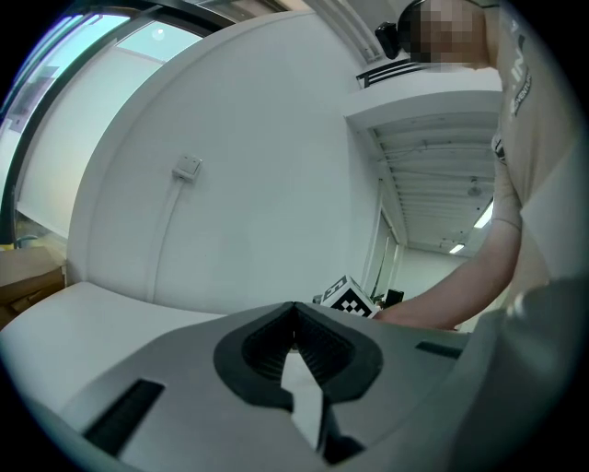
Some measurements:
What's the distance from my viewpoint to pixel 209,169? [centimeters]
46.0
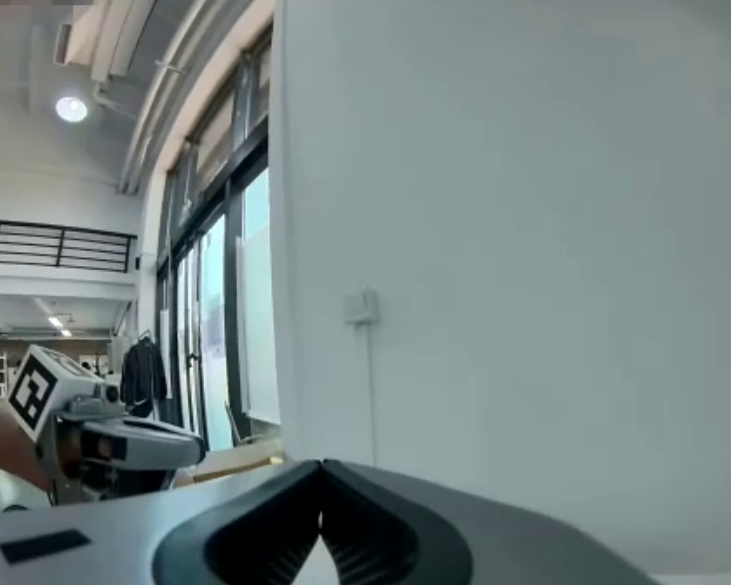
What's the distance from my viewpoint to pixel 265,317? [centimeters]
148.9
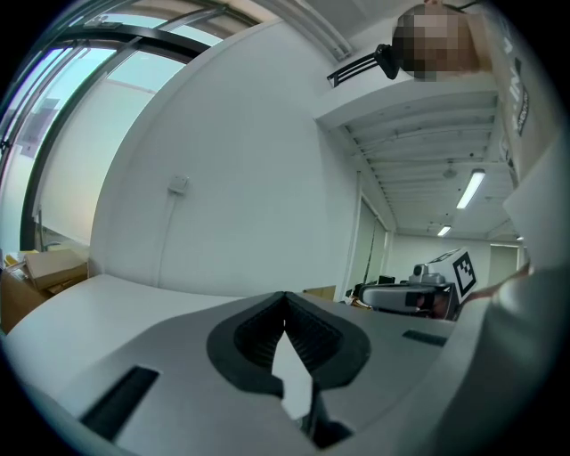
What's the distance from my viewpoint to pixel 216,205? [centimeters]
66.4
